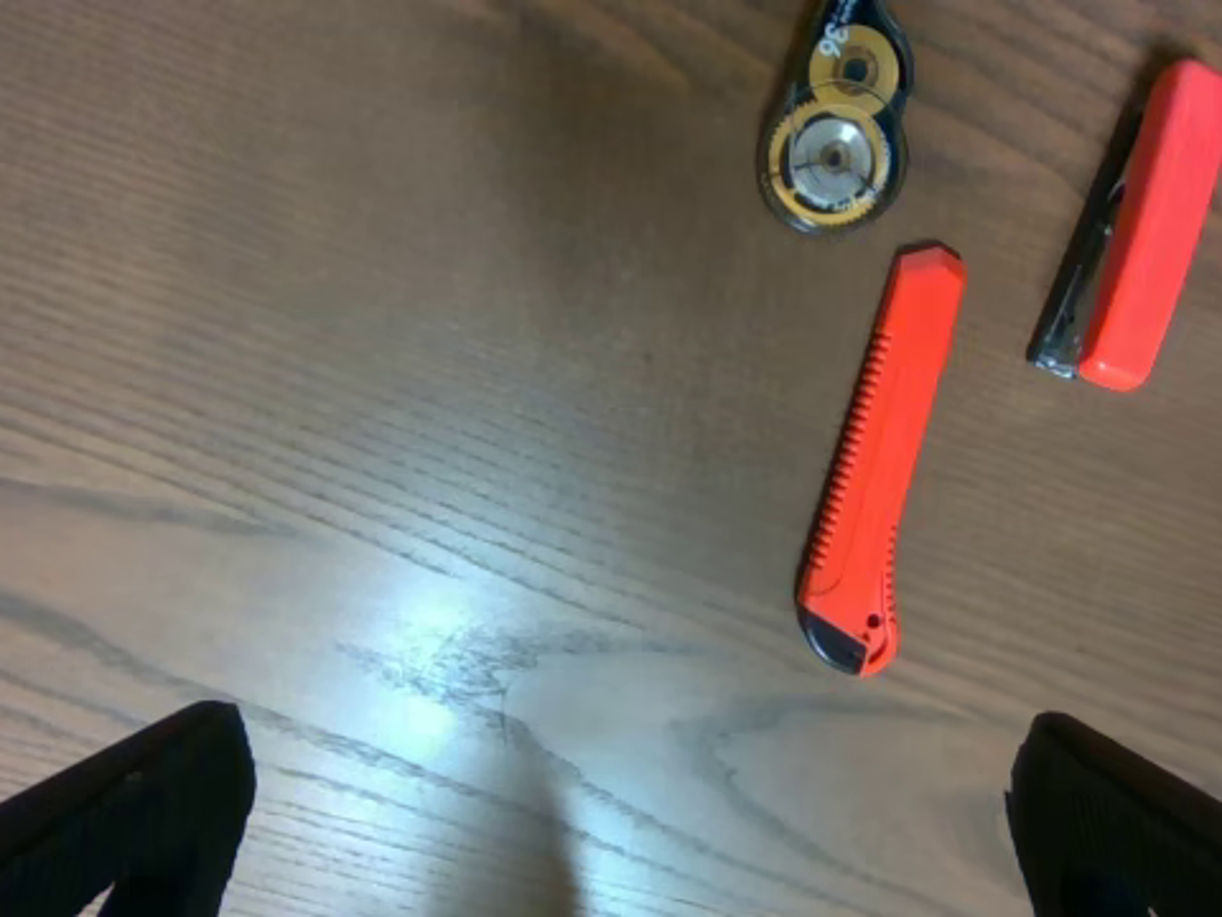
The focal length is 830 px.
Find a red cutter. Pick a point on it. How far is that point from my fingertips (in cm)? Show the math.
Where the fingertips would meet: at (617, 753), depth: about 9.5 cm
Red cutter: at (843, 589), depth: about 28.3 cm
Forward = object depth - fingertip depth = 28.3 - 9.5 = 18.8 cm
Right of the fingertips: about 7.5 cm
Down from the fingertips: about 1.0 cm
Total distance = sqrt(forward^2 + right^2 + down^2) = sqrt(18.8^2 + 7.5^2 + 1.0^2) = 20.3 cm
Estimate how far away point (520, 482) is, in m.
0.286
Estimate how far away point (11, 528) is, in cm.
27.8
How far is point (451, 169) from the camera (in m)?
0.269
